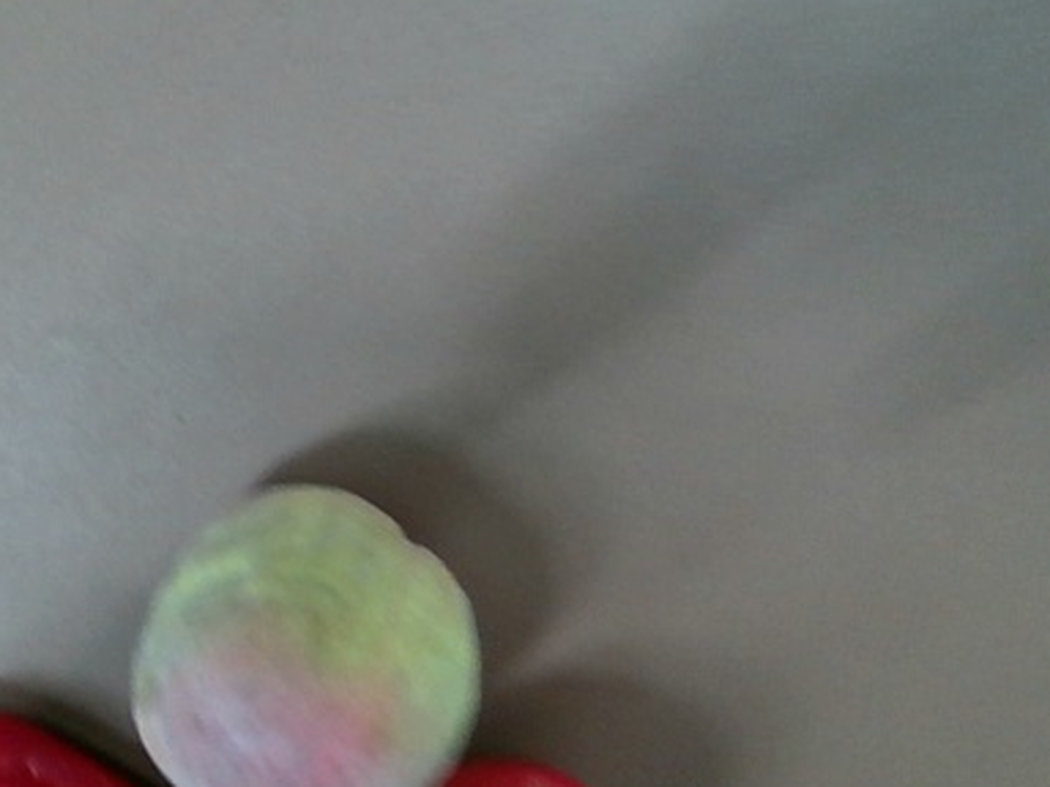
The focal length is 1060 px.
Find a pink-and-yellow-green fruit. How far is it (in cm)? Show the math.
Location: (310, 662)
Edges: (176, 567), (439, 780)
Span in the image = sqrt((439 - 176)^2 + (780 - 567)^2) = 338 px
Actual span ≈ 7.4 cm
Depth = focal length * actual span / span in the image = 1060 * 7.4 / 338 = 23.2 cm
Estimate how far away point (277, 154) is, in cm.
23.7
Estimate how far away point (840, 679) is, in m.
0.262
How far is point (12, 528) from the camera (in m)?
0.277
